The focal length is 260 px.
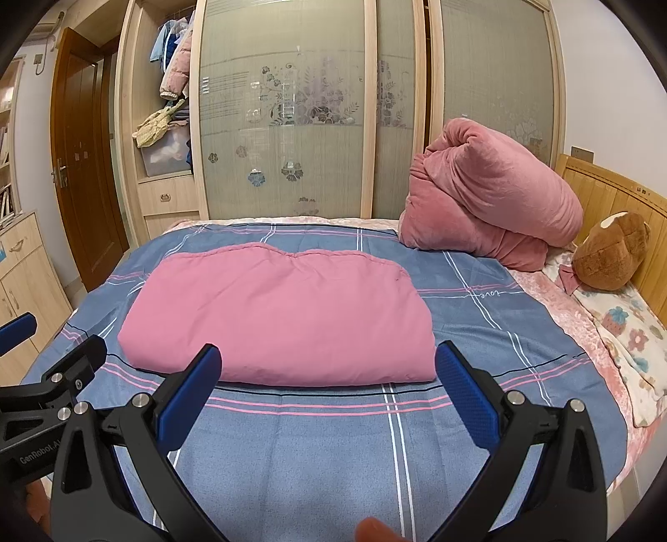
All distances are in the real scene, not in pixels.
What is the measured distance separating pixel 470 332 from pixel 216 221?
3.472 feet

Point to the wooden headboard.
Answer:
(617, 196)

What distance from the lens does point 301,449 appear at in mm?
279

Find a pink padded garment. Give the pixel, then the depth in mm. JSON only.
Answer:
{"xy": [279, 317], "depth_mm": 391}

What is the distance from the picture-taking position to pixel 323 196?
1.102 metres

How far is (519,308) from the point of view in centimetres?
52.1

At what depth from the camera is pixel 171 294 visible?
16.52 inches

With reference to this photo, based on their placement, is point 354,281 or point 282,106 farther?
point 282,106

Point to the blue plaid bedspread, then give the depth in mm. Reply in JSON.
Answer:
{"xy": [334, 450], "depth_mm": 280}

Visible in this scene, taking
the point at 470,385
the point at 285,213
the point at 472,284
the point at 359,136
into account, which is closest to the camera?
the point at 470,385

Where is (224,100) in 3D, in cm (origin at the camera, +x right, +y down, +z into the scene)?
(-45.3, -73.8, 85.5)

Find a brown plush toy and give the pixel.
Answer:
(609, 254)

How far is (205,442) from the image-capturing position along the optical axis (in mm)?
268

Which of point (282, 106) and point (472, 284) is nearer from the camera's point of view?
point (472, 284)

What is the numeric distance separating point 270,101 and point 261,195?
42.9cm

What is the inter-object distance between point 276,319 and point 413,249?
59.1 centimetres

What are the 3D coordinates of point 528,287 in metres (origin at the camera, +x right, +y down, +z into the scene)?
(0.637, 0.049, 0.640)

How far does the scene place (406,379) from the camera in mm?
359

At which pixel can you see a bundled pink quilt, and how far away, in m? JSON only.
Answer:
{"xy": [488, 196], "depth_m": 0.594}

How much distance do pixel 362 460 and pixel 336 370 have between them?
0.446 feet

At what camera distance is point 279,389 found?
36.5cm

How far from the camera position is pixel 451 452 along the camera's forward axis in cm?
25.8
